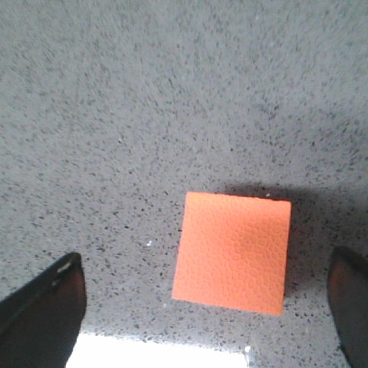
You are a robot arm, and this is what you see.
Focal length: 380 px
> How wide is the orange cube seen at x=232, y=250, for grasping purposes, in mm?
59 mm
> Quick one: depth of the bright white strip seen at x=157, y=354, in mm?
260 mm
